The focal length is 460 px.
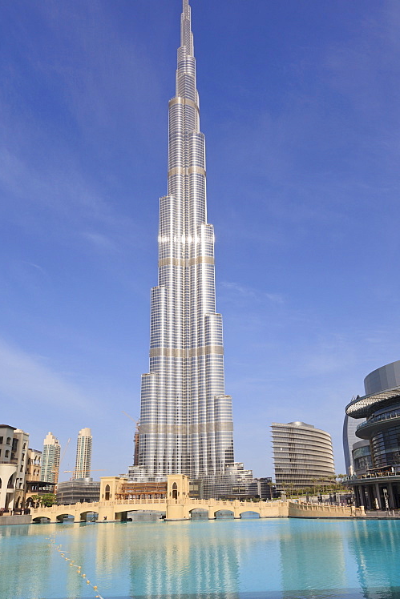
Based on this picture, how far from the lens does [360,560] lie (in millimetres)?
32439

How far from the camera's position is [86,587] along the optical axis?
2648 cm

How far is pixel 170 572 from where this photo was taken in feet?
101

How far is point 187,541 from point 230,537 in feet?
29.4

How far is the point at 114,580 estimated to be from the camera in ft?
92.6

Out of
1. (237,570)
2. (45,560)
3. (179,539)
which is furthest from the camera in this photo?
(179,539)

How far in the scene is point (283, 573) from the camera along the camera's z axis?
28.8m

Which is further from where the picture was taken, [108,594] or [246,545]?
[246,545]

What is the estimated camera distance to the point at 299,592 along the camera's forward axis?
22851mm

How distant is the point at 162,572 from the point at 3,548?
29.9 m

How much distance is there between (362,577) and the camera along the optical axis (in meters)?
26.0

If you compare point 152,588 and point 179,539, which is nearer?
point 152,588

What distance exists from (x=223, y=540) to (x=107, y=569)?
29.6m

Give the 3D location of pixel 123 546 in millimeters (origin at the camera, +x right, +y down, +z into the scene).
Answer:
(-8955, 29184, 51923)

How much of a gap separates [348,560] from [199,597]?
1542 centimetres

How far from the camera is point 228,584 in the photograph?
25.8 m

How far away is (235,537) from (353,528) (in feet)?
54.9

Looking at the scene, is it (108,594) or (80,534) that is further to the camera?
(80,534)

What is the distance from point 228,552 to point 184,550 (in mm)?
5547

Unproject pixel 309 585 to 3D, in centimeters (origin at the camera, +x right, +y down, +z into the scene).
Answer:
(608, 1611, 2433)

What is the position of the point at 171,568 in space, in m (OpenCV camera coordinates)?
(-2.09, 20.36, 33.11)

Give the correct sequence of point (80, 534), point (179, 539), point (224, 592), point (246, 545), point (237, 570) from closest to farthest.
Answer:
point (224, 592), point (237, 570), point (246, 545), point (179, 539), point (80, 534)

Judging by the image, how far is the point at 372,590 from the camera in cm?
2246
